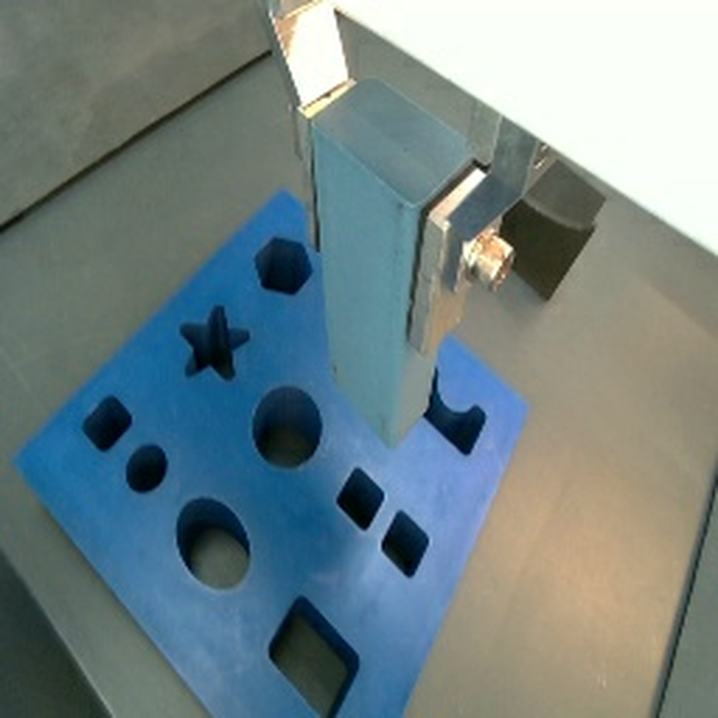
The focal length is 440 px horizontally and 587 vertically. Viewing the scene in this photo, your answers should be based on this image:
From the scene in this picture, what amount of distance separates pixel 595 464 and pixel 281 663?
27.1 cm

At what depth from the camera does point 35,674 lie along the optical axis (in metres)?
0.224

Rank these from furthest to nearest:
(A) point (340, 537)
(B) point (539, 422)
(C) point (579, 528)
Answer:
(B) point (539, 422) > (C) point (579, 528) > (A) point (340, 537)

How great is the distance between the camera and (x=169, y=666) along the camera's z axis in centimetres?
25.6

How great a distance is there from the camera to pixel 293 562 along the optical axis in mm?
243

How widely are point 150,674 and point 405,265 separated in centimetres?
24.4

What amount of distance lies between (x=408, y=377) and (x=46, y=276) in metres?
0.329

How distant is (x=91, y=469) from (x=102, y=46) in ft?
0.994

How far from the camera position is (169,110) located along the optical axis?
0.431m

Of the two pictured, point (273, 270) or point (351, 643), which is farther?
point (273, 270)

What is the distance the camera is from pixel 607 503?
0.345 meters

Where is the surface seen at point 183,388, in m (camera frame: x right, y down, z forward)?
(-0.104, 0.012, 0.273)

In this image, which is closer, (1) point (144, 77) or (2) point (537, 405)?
(2) point (537, 405)

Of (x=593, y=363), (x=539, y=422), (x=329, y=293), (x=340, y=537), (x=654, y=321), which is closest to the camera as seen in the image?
(x=329, y=293)

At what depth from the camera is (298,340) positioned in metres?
0.300

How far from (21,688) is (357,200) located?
0.240 meters

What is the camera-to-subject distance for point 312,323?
1.008 feet

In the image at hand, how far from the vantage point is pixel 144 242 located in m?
0.375

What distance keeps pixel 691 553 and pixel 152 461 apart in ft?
1.308

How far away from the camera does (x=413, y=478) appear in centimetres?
27.4

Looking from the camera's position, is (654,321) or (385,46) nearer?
(654,321)

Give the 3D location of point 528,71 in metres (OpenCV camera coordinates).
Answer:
(0.030, -0.037, 0.073)

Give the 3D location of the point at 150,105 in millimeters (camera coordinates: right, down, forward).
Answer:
(-193, -185, 418)
